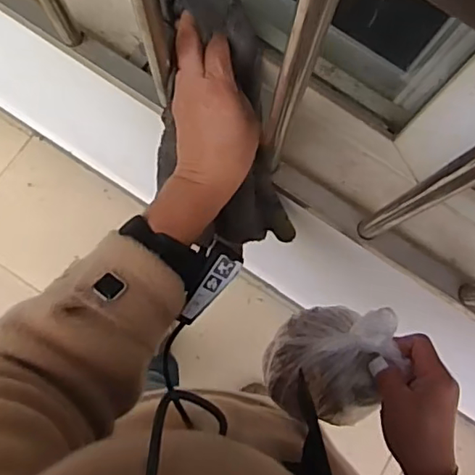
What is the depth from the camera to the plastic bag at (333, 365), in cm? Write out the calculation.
Opposite edges: (262, 363), (405, 363)
Actual size across the view ≈ 13.5 cm
Apparent size = 405 − 262 = 143 px
Focal length ≈ 560 px
Distance from the camera = focal length × actual size / apparent size = 560 × 13.5 / 143 = 52.9 cm
